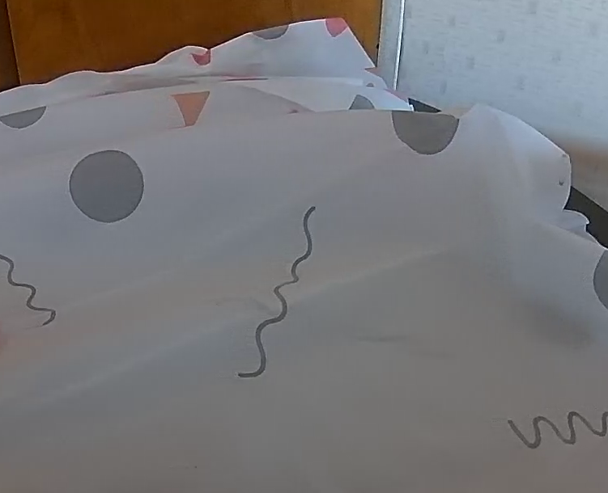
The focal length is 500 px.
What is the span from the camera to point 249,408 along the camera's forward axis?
0.451ft

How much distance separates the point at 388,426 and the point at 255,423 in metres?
0.039

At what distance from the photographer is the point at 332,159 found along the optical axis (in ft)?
0.670

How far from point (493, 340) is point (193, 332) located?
11.0cm

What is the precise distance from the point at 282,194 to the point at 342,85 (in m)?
0.187

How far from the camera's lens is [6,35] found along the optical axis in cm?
33.3

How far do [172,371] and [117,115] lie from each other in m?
0.191

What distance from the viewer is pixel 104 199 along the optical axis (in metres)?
0.193

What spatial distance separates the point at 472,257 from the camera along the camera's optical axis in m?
0.210

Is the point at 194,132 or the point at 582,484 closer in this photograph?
the point at 582,484

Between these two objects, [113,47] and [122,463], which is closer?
[122,463]

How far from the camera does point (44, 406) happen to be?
12.8 centimetres

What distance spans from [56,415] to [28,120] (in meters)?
0.201

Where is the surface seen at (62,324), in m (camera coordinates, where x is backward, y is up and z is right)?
(-0.160, -0.025, -0.085)

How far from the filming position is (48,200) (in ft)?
0.624

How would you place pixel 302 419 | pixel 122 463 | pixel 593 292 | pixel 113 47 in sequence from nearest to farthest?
pixel 122 463, pixel 302 419, pixel 593 292, pixel 113 47

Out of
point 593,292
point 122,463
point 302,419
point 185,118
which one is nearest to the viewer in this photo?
point 122,463

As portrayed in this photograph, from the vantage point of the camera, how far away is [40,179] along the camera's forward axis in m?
0.190

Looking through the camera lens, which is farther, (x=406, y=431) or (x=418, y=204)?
(x=418, y=204)

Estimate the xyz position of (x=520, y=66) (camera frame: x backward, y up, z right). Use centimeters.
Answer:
(-40.9, 17.4, 20.1)

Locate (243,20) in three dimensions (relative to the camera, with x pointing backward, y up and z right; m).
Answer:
(-0.442, 0.219, -0.045)

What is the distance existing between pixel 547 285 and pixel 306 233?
105mm

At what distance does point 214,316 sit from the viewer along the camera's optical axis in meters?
0.168
